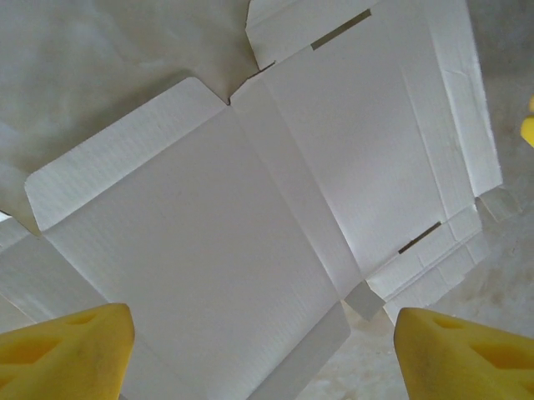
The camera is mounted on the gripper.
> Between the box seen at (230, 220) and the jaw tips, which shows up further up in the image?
the box seen at (230, 220)
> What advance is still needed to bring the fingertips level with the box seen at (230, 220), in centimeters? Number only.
13.1
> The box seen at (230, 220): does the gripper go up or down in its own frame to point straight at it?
down
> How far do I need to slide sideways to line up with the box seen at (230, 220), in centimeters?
left: 2.3
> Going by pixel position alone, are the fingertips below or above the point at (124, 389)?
above
